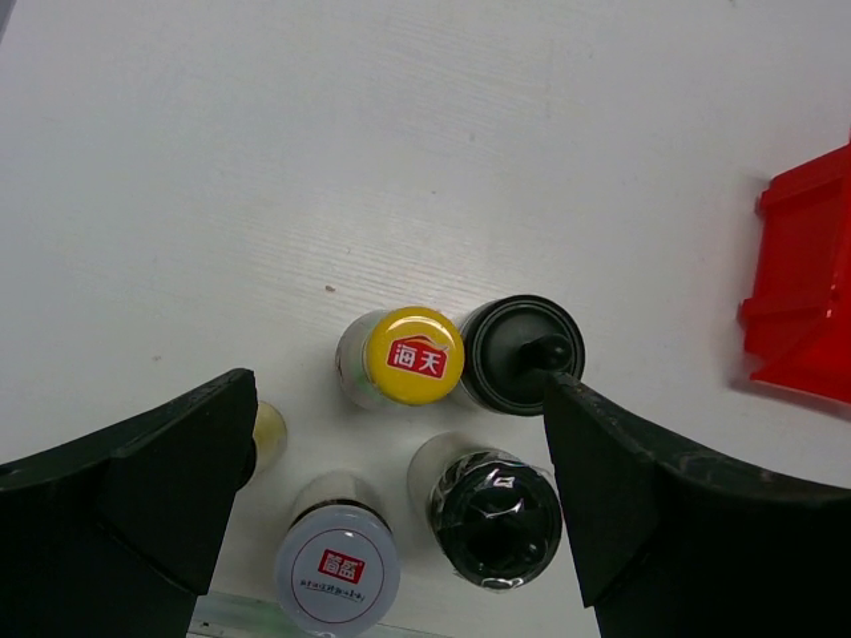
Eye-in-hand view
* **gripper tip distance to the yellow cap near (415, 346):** 2.3 centimeters
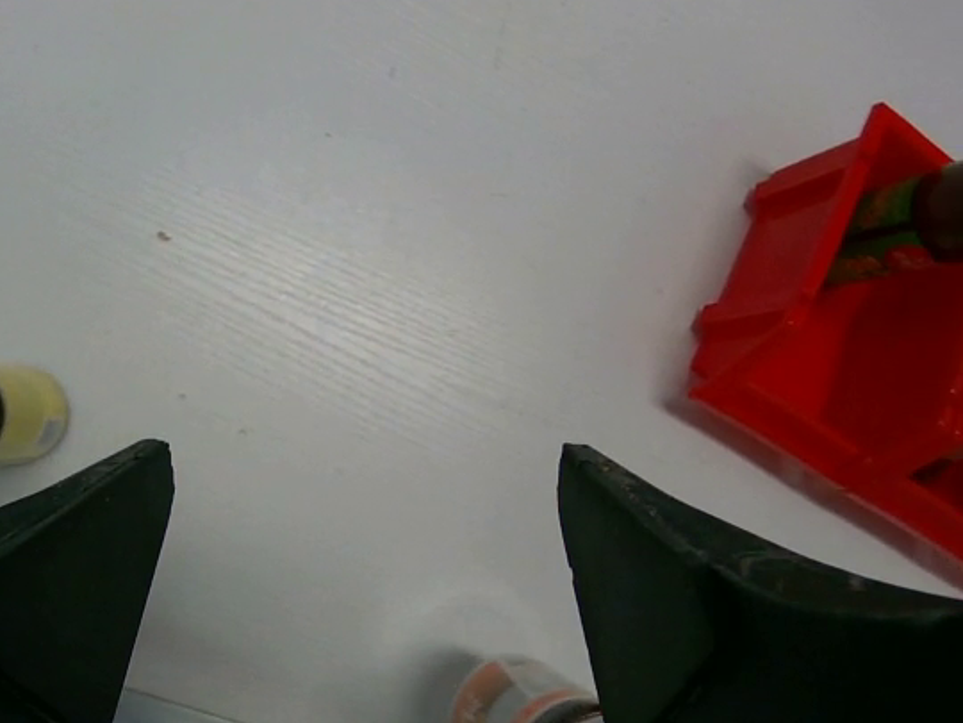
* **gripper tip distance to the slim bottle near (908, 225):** 36.8 centimeters
